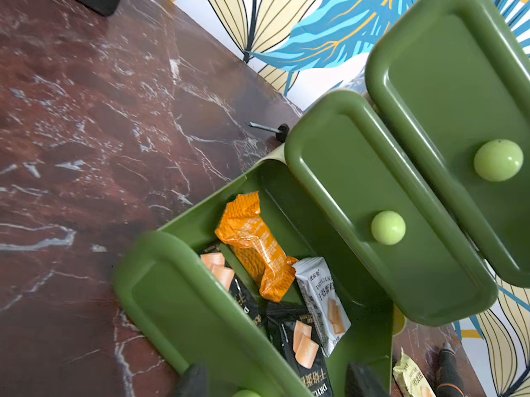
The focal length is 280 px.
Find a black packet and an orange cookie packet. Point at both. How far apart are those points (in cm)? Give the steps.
Black packet: pixel (283, 314), depth ≈ 22.1 cm
Orange cookie packet: pixel (244, 232), depth ≈ 22.7 cm
Offset across the image ≈ 6.8 cm
Depth offset = 22.7 − 22.1 = 0.6 cm
Total distance = √(offset across the image² + depth offset²) = √(6.8² + 0.6²) = 6.8 cm
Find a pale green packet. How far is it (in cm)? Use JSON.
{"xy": [420, 396], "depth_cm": 32.3}
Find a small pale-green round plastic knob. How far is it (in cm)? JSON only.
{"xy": [498, 157], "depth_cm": 16.6}
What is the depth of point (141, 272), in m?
0.141
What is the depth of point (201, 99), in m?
0.339
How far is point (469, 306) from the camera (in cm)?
22.4
